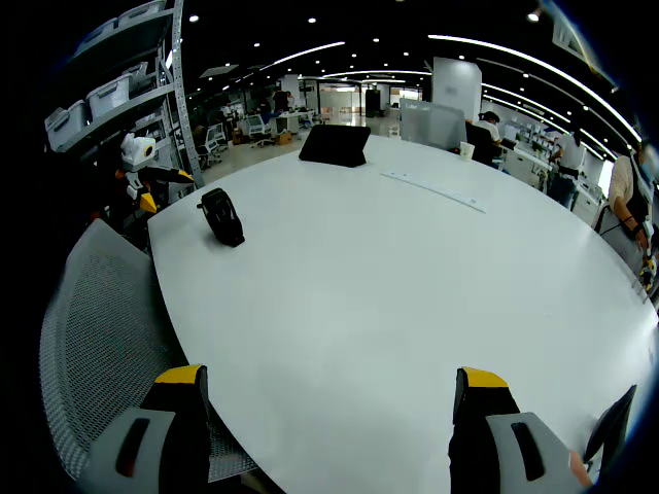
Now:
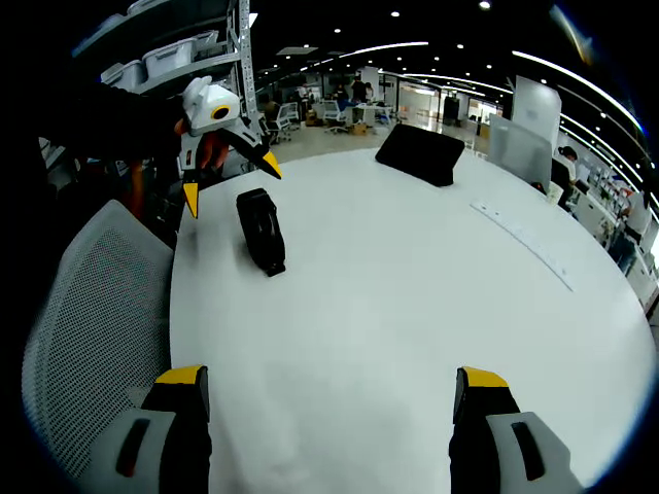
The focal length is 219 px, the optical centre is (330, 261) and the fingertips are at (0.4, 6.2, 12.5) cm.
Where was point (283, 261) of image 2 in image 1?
[242, 234]
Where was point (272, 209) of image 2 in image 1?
[228, 199]
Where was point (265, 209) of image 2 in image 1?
[223, 198]
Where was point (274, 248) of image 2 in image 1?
[234, 227]
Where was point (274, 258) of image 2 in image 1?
[235, 234]
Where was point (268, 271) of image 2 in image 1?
[232, 243]
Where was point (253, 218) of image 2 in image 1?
[216, 205]
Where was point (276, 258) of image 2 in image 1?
[237, 234]
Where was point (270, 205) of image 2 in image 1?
[226, 197]
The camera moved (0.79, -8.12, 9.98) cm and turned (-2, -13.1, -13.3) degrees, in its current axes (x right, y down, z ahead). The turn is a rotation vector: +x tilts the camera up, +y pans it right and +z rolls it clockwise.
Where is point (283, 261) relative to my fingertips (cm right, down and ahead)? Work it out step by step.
Same point in image 1: (242, 234)
Lens distortion: too large to triangulate
Estimated depth ~ 27.1 cm
Right of the camera ~ -6.0 cm
Down from the camera ~ 0.0 cm
From the fingertips = (right, down, depth) - fingertips = (-6.0, 0.0, 27.1) - (0.4, 6.2, 12.5) = (-6.4, -6.2, 14.6) cm
Would the fingertips close on that exact spot? no
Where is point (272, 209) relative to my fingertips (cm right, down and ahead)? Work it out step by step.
Same point in image 1: (228, 199)
Lens distortion: too large to triangulate
Estimated depth ~ 25.8 cm
Right of the camera ~ -7.2 cm
Down from the camera ~ -6.5 cm
From the fingertips = (right, down, depth) - fingertips = (-7.2, -6.5, 25.8) - (0.4, 6.2, 12.5) = (-7.6, -12.7, 13.3) cm
Would the fingertips close on that exact spot? no
